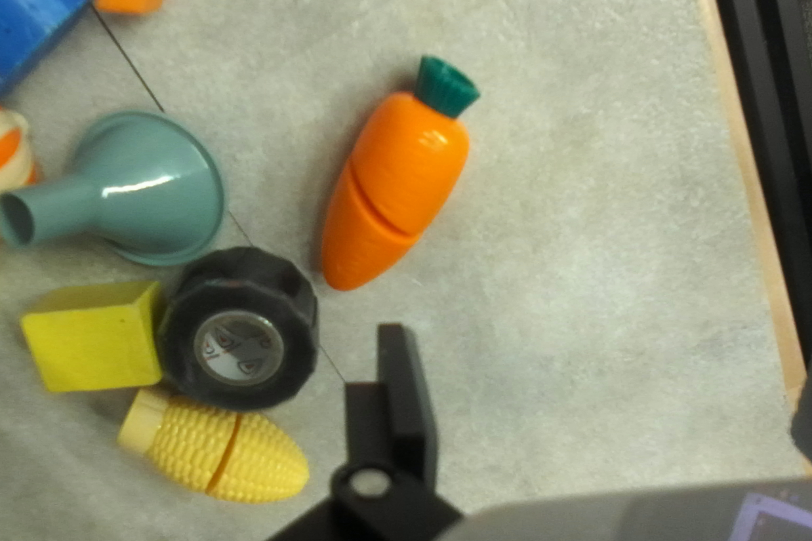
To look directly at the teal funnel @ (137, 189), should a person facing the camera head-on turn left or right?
right
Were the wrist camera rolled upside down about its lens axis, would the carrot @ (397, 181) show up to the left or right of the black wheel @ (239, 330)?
left
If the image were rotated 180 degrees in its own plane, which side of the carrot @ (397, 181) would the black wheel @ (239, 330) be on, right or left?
right
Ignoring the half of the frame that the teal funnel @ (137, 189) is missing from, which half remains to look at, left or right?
left
